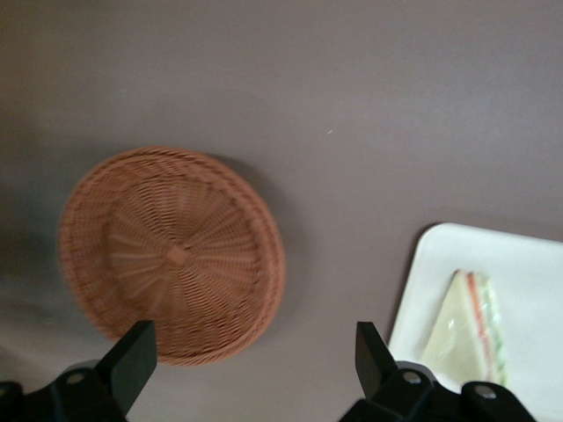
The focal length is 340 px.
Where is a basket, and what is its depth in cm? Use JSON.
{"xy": [171, 255], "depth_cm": 46.5}
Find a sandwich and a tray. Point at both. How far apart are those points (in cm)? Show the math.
Sandwich: pixel (470, 329), depth ≈ 46.7 cm
Tray: pixel (528, 264), depth ≈ 43.9 cm
Difference across the image ≈ 11.1 cm
Depth difference = 46.7 − 43.9 = 2.8 cm
Straight-line distance = √(difference across the image² + depth difference²) = √(11.1² + 2.8²) = 11.4 cm
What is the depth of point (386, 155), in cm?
42.4
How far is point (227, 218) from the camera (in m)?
0.445
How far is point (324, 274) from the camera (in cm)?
47.1
